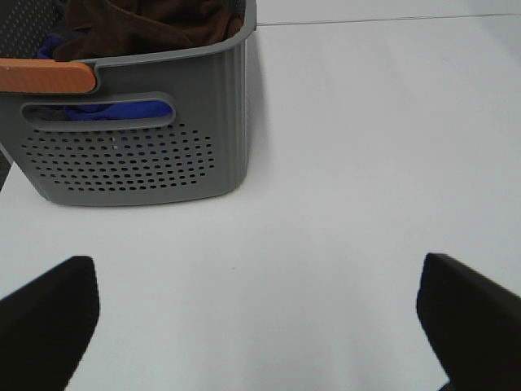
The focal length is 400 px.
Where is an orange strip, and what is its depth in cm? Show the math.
Location: (45, 75)
Edges: (47, 93), (48, 59)
Apparent size = √((48 − 47)² + (93 − 59)²) = 34 px
True size ≈ 2.4 cm
Depth = focal length × true size / apparent size = 400 × 2.4 / 34 = 28.2 cm
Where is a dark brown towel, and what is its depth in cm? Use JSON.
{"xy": [150, 24], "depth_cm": 42.9}
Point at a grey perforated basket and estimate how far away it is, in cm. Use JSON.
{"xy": [137, 159], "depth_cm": 37.3}
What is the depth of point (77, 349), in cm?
10.7
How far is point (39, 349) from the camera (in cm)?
9.0
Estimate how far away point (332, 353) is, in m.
0.339
